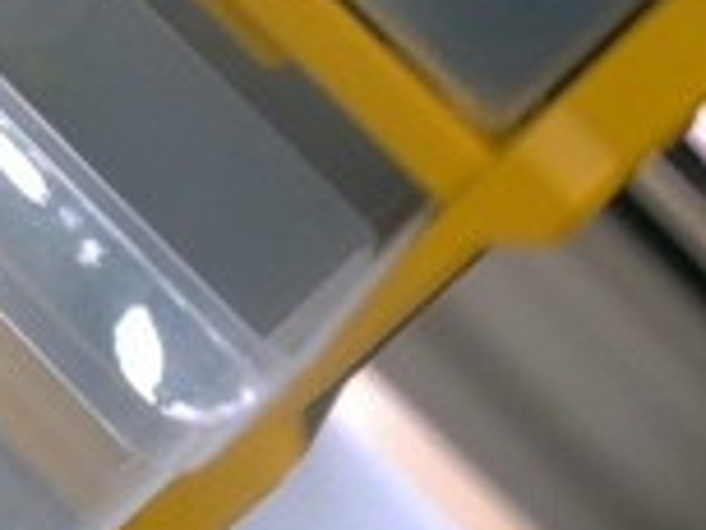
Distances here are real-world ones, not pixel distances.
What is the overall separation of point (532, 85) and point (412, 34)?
0.072ft

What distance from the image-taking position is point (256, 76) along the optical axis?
18.6cm

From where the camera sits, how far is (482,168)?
0.574 feet

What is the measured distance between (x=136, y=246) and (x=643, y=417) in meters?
1.502

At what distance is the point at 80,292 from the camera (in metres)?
0.097

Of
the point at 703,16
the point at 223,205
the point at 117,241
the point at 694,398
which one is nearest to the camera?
the point at 117,241

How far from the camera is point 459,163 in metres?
0.176

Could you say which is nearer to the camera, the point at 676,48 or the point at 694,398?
the point at 676,48

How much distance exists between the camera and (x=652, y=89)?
0.553 feet

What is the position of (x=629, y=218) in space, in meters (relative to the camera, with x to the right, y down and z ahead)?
(0.370, -0.060, 1.441)

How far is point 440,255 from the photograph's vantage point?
177 mm

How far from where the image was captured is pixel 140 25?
0.181m

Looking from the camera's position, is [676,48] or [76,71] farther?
[76,71]

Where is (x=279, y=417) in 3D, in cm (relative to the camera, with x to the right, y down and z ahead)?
(-1.4, 2.9, 18.9)

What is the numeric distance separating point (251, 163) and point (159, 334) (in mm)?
90

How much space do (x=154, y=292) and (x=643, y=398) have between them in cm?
148.9

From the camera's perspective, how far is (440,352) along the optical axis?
153.3 cm

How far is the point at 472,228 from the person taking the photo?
175 mm

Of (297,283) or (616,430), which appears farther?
(616,430)

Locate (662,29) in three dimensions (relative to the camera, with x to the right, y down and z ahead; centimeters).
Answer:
(4.7, -3.6, 16.7)

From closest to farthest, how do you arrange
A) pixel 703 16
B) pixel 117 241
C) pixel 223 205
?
1. pixel 117 241
2. pixel 703 16
3. pixel 223 205

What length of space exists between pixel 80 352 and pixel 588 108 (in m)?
0.103

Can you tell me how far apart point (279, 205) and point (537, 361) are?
1368mm
